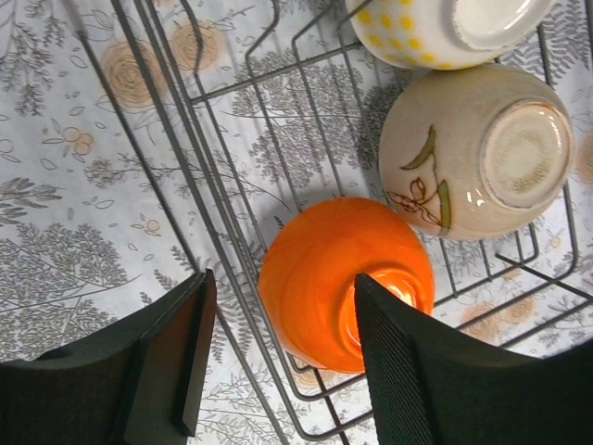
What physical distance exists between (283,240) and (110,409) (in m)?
0.180

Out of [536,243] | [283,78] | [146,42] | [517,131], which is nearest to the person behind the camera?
[517,131]

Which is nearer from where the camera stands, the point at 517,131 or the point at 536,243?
the point at 517,131

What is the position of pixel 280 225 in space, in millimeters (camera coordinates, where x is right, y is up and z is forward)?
(-12, -2, 279)

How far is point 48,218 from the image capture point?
240 mm

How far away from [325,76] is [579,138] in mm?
225

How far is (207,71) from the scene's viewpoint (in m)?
0.249

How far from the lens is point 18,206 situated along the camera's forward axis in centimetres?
23.5

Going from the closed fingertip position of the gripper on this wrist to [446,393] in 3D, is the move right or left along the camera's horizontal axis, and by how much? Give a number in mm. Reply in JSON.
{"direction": "right", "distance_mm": 28}

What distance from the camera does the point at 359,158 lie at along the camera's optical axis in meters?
0.285

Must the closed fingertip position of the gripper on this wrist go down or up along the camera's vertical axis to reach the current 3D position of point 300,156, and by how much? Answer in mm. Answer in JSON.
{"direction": "up", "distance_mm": 66}

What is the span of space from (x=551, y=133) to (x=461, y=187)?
5.6 cm

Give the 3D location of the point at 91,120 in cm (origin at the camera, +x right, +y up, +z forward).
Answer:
(-12.4, 6.1, 23.7)

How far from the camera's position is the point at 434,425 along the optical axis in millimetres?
66

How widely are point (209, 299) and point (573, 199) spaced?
13.39 inches

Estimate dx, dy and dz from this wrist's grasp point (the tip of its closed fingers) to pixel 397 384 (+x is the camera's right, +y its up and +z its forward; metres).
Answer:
(0.028, -0.015, -0.061)

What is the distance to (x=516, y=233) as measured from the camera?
1.090 ft

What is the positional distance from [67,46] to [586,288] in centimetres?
45.1

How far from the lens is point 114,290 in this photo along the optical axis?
0.848 feet

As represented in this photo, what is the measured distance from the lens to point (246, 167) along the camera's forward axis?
0.872 ft

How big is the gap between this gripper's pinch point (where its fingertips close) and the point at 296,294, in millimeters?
78

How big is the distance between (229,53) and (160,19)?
0.044 metres

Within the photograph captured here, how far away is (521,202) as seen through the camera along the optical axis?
223 mm

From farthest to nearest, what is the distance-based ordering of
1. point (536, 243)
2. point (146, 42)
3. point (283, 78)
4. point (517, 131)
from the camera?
point (536, 243), point (283, 78), point (146, 42), point (517, 131)

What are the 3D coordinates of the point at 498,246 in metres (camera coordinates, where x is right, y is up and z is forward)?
(0.166, -0.019, 0.330)

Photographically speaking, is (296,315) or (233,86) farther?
(233,86)

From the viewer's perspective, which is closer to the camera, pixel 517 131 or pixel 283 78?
pixel 517 131
